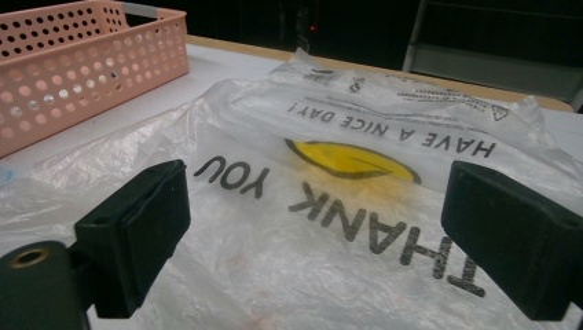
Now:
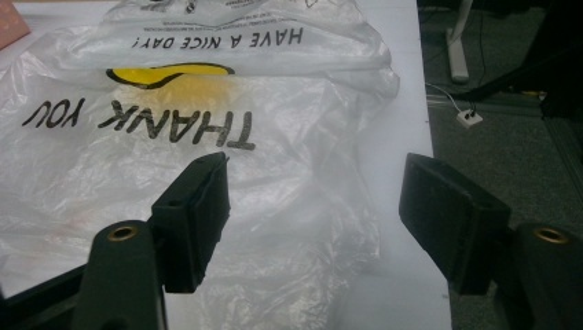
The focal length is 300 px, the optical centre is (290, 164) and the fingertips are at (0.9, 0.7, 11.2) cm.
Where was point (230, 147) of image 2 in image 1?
[452, 284]
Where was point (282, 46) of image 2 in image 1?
[463, 154]
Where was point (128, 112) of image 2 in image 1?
[320, 200]
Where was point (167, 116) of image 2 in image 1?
[362, 216]
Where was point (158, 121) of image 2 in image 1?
[353, 220]
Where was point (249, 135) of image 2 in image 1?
[475, 275]
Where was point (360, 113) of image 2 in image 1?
out of view
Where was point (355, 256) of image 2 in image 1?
out of view
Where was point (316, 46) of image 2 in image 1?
[509, 166]
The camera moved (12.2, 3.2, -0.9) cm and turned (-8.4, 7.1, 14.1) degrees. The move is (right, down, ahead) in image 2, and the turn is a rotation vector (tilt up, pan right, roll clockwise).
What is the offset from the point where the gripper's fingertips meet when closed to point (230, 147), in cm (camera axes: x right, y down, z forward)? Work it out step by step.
Match in image 1: (452, 284)
Lens distortion: small
Corrected for the turn = (452, 284) rotated by (8.4, -7.1, -14.1) degrees = (419, 196)
Parallax in x = 419 - 230 = 189 px
Pixels from centre = 419 - 290 = 129 px
Depth = (focal length × move right - pixels from centre × move ahead) / parallax = (300 × 12.2 - 129 × (-0.9)) / 189 = (3660 - (-116.1)) / 189 = 3776.1 / 189 = 20.0 cm
Right of the camera = (x - centre x) × depth / focal length = (230 - 290) × 20.0 / 300 = -4.0 cm
Down from the camera = (y - centre y) × depth / focal length = (147 - 164) × 20.0 / 300 = -1.1 cm
From the fingertips = (right, down, depth) - fingertips = (-4.0, -1.1, 20.0) - (0.9, 0.7, 11.2) = (-4.9, -1.8, 8.8) cm
Would the fingertips close on that exact spot? no
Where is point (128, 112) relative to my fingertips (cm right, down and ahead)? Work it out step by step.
Match in image 1: (320, 200)
Lens distortion: small
Corrected for the turn = (320, 200) rotated by (8.4, -7.1, -14.1) degrees = (285, 152)
Parallax in x = 285 - 128 = 157 px
Pixels from centre = 285 - 290 = -5 px
Depth = (focal length × move right - pixels from centre × move ahead) / parallax = (300 × 12.2 - (-5) × (-0.9)) / 157 = (3660 - 4.5) / 157 = 3655.5 / 157 = 23.3 cm
Right of the camera = (x - centre x) × depth / focal length = (128 - 290) × 23.3 / 300 = -12.6 cm
Down from the camera = (y - centre y) × depth / focal length = (112 - 164) × 23.3 / 300 = -4.0 cm
From the fingertips = (right, down, depth) - fingertips = (-12.6, -4.0, 23.3) - (0.9, 0.7, 11.2) = (-13.5, -4.7, 12.1) cm
Would the fingertips close on that exact spot? no
